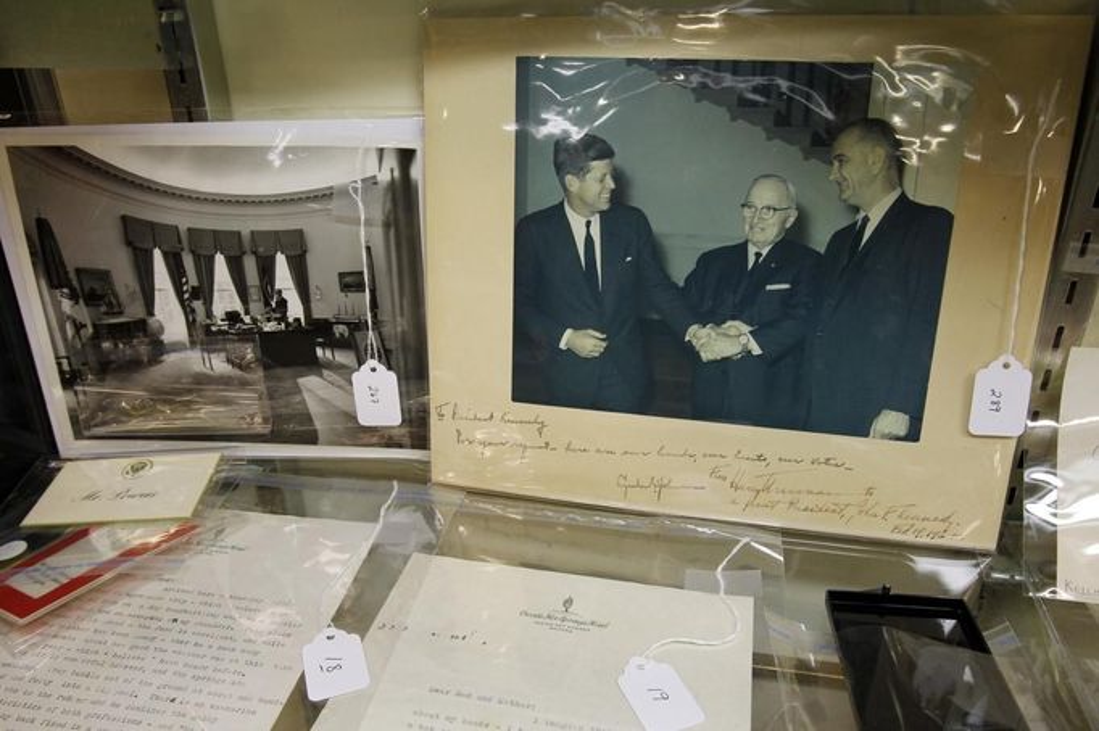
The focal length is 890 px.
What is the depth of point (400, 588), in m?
0.508
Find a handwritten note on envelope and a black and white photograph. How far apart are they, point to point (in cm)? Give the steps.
Handwritten note on envelope: at (124, 490), depth ≈ 56.0 cm
Black and white photograph: at (730, 240), depth ≈ 48.5 cm
Offset across the image ≈ 39.3 cm
Depth offset = 56.0 - 48.5 = 7.5 cm
Total distance = √(offset across the image² + depth offset²) = √(39.3² + 7.5²) = 40.0 cm
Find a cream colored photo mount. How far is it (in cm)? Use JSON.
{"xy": [719, 451], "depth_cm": 51.5}
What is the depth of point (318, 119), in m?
0.525
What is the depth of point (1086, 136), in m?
0.440
